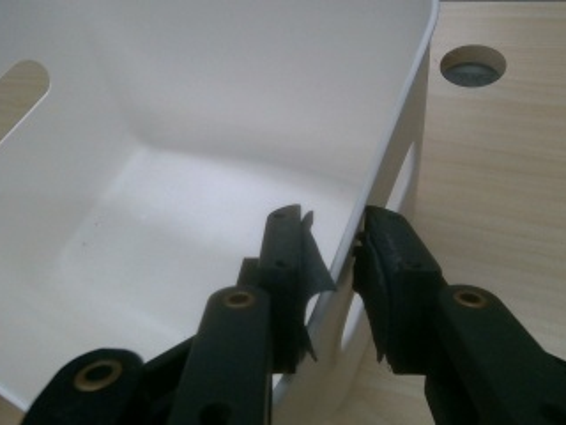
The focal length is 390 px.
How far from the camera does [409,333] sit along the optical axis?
0.073 meters

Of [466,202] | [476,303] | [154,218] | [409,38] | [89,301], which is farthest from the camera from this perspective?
[154,218]

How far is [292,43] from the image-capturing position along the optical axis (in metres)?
0.218

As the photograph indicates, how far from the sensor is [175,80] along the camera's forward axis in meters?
0.280

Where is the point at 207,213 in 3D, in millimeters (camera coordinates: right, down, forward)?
(-54, 1, 280)

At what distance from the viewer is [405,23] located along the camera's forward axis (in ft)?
0.585

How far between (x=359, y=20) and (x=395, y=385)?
191 mm

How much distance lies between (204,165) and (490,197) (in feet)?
0.675

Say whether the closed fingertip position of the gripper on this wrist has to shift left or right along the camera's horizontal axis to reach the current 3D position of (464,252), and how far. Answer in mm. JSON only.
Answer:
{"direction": "right", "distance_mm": 97}

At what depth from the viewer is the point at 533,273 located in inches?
8.35

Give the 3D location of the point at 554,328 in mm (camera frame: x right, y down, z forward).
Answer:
(144, 61, 197)

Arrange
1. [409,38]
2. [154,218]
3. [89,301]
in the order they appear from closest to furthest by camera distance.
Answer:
[409,38] < [89,301] < [154,218]

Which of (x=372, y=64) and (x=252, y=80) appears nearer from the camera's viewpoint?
(x=372, y=64)

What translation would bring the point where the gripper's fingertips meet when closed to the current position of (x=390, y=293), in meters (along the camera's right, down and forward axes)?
(0.007, 0.009, -0.039)

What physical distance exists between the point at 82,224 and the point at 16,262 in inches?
1.90

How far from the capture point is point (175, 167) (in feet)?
1.008

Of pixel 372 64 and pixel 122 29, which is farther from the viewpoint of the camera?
pixel 122 29

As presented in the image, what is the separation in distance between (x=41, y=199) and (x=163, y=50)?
0.136 meters

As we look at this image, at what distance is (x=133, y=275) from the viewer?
0.269 m

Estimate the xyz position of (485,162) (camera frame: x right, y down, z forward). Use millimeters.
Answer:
(137, -34, 253)

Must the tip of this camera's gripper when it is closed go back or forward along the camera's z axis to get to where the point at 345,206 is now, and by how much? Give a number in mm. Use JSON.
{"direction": "forward", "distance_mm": 146}

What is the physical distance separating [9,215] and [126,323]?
109mm

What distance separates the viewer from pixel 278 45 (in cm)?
22.3

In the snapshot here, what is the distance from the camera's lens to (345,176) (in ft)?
0.866

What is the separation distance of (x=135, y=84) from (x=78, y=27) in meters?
0.049

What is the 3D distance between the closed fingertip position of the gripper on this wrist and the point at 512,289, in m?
0.157

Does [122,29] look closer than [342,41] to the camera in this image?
No
